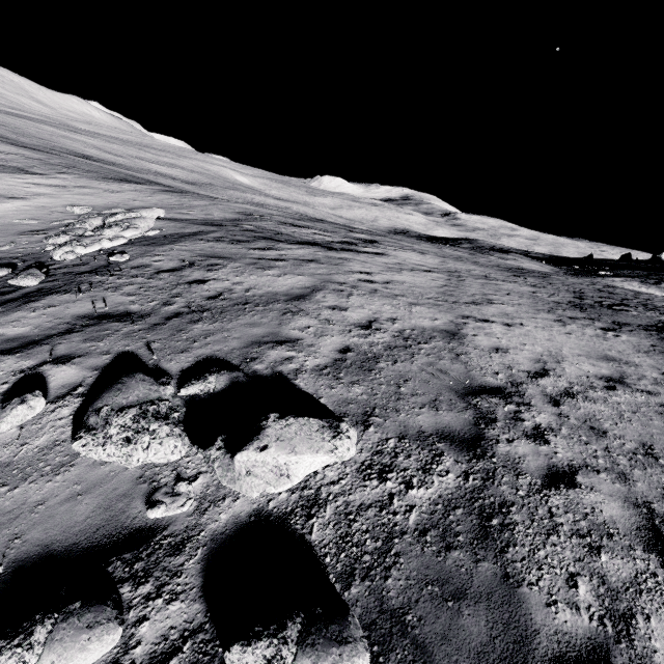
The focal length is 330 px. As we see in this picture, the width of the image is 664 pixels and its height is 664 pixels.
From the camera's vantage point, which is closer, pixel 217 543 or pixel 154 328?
pixel 217 543

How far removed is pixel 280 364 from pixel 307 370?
1.70 feet

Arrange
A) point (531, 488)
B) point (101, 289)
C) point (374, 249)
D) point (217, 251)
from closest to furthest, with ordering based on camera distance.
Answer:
1. point (531, 488)
2. point (101, 289)
3. point (217, 251)
4. point (374, 249)

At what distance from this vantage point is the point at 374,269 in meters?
13.2

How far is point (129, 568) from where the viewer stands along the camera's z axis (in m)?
3.28

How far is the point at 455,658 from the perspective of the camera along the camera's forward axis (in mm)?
2707

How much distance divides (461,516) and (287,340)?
4.40m

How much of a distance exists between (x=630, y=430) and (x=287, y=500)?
6.24m

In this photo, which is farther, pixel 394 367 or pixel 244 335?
pixel 244 335

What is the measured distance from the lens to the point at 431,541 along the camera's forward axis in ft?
11.8

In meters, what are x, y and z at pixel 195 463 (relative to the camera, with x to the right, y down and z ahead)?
(-1.74, 1.68, 4.25)

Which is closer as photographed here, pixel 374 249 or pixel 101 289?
pixel 101 289

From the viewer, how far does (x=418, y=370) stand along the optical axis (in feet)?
21.6

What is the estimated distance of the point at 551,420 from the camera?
573 cm

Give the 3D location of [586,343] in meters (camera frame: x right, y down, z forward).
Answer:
(7.70, 0.36, 10.04)

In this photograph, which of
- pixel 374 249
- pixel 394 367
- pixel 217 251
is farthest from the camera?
pixel 374 249

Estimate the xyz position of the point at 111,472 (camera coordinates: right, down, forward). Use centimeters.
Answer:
(-278, 177, 419)

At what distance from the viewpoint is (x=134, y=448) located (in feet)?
13.9

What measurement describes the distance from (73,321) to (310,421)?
21.3 feet

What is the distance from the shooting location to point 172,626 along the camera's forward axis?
2938 mm

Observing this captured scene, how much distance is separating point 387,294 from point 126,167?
68876 mm

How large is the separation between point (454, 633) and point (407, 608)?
1.37 feet

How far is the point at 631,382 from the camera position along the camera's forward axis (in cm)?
804
